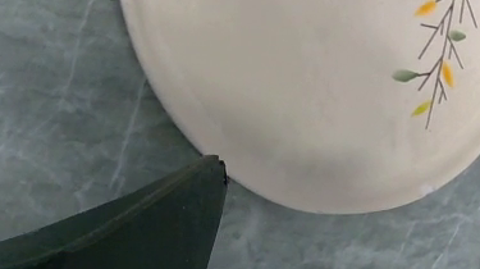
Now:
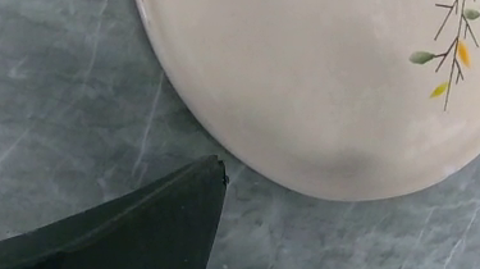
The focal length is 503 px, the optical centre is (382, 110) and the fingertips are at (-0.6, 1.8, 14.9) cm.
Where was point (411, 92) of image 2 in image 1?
[393, 109]
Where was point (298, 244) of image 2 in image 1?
[277, 257]
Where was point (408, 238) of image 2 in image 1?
[389, 252]
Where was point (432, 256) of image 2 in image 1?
out of view
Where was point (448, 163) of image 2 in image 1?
[429, 180]
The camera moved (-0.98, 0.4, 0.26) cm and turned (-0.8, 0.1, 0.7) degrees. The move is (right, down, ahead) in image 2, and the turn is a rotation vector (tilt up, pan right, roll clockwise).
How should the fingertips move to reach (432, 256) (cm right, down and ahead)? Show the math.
In image 1: out of view, so can't triangulate
Depth ≈ 27.1 cm
Right of the camera = (x - centre x) × depth / focal length = (432 - 382) × 27.1 / 503 = 2.7 cm
Down from the camera = (y - centre y) × depth / focal length = (256 - 110) × 27.1 / 503 = 7.9 cm
Offset = (right, down, depth) - fingertips = (2.7, 7.9, 27.1) - (-0.6, 1.8, 14.9) = (3.3, 6.1, 12.2) cm
Between the fingers? no
